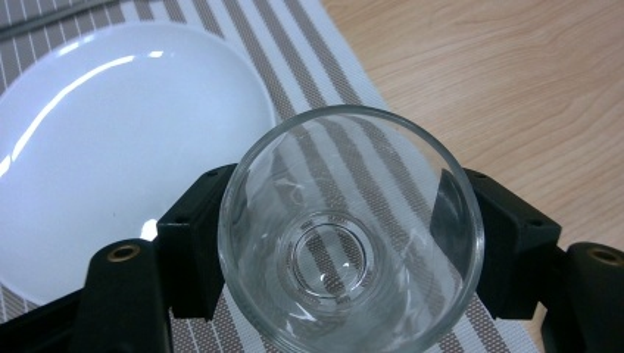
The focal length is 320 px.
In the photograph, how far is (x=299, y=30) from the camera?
9.98 inches

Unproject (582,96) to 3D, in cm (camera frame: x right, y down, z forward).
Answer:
(19.2, -5.7, 22.6)

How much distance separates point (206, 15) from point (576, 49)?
28.9 cm

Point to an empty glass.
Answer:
[351, 228]

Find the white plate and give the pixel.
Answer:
(111, 147)

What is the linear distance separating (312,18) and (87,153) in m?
0.196

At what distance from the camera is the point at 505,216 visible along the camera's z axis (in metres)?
0.073

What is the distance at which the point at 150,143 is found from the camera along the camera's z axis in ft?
0.730

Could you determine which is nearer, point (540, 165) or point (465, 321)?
point (465, 321)

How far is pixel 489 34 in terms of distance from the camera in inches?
9.64

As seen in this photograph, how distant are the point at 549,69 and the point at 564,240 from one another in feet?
0.411

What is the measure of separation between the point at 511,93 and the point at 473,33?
0.057 meters

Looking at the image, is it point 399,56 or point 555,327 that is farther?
point 399,56

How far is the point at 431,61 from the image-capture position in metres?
0.240

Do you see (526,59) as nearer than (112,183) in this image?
No

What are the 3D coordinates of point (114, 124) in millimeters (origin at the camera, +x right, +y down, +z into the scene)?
(-142, -38, 228)

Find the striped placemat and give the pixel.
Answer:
[353, 72]

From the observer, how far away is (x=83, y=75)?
0.781ft

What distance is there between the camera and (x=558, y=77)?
0.757 feet

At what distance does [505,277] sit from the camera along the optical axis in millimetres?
74
